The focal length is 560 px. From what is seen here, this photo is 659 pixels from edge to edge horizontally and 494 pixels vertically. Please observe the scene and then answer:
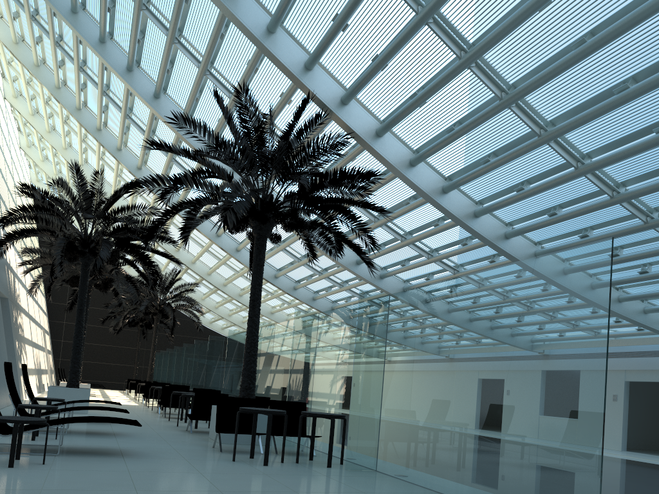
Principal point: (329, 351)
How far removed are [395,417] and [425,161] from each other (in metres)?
6.81

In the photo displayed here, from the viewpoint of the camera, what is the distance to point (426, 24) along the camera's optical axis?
8.83m

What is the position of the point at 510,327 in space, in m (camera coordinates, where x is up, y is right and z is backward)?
(0.25, 1.91, -5.93)

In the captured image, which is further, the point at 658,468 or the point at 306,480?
the point at 658,468

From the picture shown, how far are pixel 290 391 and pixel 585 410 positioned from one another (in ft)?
21.6

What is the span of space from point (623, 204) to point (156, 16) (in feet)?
36.3

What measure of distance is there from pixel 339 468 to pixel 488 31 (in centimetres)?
711

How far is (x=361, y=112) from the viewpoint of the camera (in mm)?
11597

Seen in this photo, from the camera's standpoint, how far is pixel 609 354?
18772 millimetres

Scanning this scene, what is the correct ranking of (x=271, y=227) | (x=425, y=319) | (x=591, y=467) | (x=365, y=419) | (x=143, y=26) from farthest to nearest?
(x=143, y=26), (x=271, y=227), (x=365, y=419), (x=425, y=319), (x=591, y=467)

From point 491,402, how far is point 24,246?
25.9m

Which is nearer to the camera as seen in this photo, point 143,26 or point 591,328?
point 591,328

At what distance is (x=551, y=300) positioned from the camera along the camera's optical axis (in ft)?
17.8

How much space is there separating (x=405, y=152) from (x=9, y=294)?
13.8 m

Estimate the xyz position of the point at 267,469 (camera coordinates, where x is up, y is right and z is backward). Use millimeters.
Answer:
(-1588, -836, -7556)

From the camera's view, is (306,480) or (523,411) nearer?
(523,411)

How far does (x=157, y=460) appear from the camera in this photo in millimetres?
7470

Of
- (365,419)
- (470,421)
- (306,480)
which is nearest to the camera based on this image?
(470,421)

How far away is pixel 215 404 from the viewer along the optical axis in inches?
470

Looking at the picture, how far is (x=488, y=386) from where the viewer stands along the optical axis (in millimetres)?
6161

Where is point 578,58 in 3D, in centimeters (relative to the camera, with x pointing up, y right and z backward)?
(414, 352, -792)

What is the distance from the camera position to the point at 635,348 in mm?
17901

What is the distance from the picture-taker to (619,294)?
14352mm
